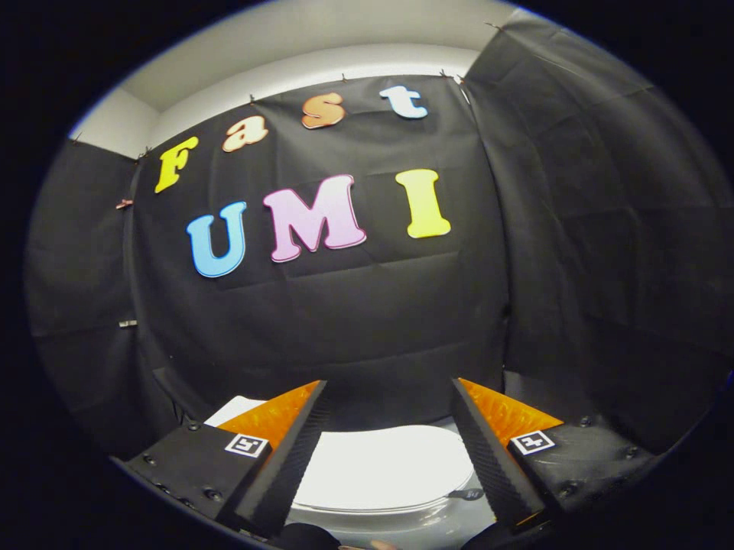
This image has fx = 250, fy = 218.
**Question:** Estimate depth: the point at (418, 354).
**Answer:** 864 millimetres

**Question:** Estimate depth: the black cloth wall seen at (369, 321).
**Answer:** 854 millimetres

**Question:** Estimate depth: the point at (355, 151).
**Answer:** 866 millimetres

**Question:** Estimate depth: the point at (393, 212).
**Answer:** 861 millimetres

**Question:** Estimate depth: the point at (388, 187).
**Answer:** 864 millimetres

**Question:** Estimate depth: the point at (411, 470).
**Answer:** 393 millimetres

